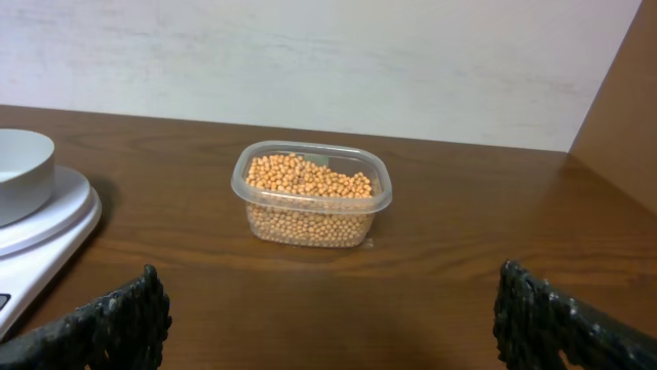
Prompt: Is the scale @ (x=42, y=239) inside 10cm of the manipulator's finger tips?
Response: no

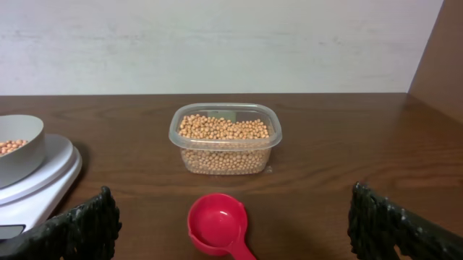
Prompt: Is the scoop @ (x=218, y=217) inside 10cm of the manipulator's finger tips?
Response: no

